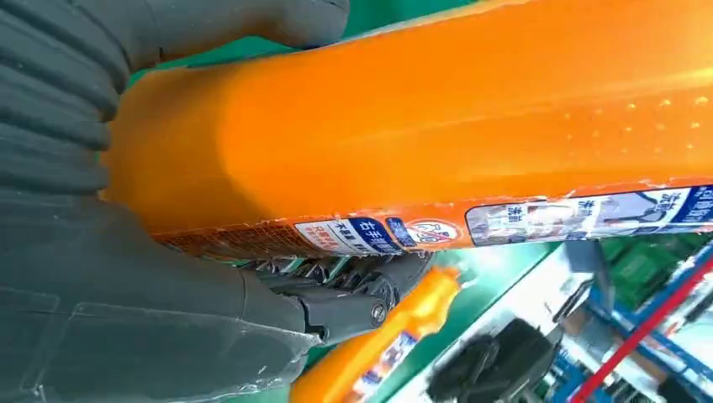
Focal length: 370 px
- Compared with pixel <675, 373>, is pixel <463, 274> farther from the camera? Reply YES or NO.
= NO
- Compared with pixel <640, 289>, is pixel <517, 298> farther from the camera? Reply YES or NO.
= NO
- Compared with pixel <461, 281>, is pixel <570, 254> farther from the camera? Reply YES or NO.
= YES
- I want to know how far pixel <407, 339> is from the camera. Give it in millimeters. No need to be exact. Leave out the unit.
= 464
